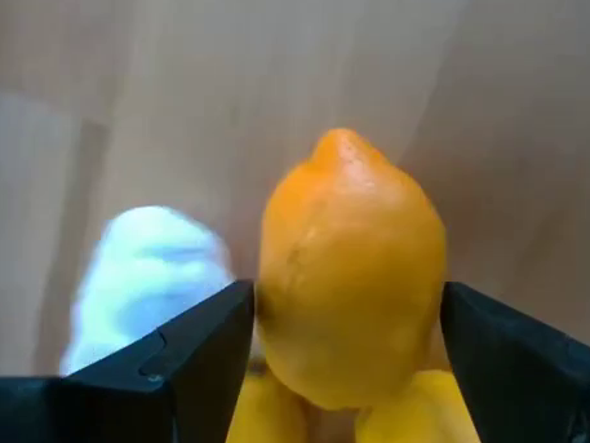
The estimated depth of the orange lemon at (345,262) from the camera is 9 centimetres.
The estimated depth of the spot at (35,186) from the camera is 15 centimetres.
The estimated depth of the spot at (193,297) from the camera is 12 centimetres.
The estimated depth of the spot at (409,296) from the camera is 10 centimetres.
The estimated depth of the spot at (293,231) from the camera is 10 centimetres.
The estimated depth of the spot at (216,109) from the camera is 13 centimetres.
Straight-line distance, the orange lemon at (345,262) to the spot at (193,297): 5 centimetres.
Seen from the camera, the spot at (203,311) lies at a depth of 9 centimetres.
